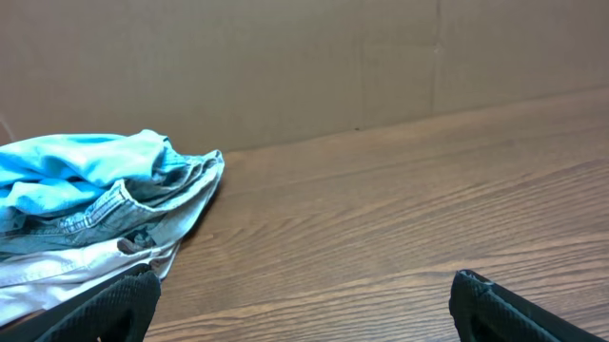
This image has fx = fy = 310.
Quick one: depth of the brown cardboard wall located at (304, 66)? Reply in plain English.
Estimated at 22.6 inches.
Give me the direct distance from the brown cardboard wall located at (304, 66) to the point at (146, 83). Reply in plain English.
That's roughly 11.4 inches.
What's the straight distance from the point at (203, 159) over to the point at (95, 30)? Reply in plain English.
Around 11.8 inches.
